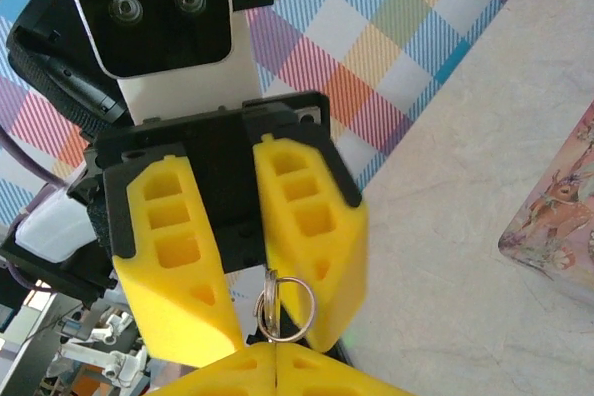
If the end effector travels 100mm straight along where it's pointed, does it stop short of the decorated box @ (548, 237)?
yes
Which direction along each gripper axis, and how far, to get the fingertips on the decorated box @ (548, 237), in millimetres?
218mm to the right, 78mm down, 202mm forward
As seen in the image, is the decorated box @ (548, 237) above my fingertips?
yes
